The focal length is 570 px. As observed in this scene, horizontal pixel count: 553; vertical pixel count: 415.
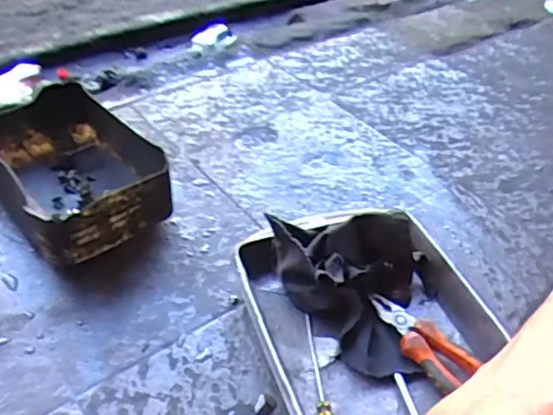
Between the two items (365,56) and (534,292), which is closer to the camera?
(534,292)

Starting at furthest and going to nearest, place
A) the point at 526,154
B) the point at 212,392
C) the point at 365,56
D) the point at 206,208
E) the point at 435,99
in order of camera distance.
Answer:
1. the point at 365,56
2. the point at 435,99
3. the point at 526,154
4. the point at 206,208
5. the point at 212,392

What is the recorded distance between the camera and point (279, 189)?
0.81 meters

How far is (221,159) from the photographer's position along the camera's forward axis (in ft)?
2.82

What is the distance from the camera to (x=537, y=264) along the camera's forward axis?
723 millimetres

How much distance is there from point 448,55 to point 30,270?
0.87 metres

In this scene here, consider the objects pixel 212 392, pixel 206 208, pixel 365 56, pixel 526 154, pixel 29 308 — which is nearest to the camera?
pixel 212 392

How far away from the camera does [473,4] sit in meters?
1.43

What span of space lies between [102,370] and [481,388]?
46.8cm

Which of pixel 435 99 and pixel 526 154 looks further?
pixel 435 99

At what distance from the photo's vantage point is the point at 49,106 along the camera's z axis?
0.84 m

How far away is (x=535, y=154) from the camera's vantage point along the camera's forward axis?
0.89 meters

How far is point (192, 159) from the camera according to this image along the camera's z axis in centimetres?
86.5

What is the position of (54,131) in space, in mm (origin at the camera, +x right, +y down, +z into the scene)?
(-327, -112, 850)

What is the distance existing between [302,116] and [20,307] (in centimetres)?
51.7

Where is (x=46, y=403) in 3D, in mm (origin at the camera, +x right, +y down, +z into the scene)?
(-226, 192, 567)

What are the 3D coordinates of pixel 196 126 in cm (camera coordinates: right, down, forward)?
(-12.9, -13.2, 93.0)

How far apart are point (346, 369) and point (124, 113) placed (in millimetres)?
596

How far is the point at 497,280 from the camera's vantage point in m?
0.69

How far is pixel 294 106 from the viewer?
0.97 metres

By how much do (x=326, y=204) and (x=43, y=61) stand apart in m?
0.75

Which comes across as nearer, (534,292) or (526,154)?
(534,292)

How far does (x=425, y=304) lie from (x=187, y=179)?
37.5cm
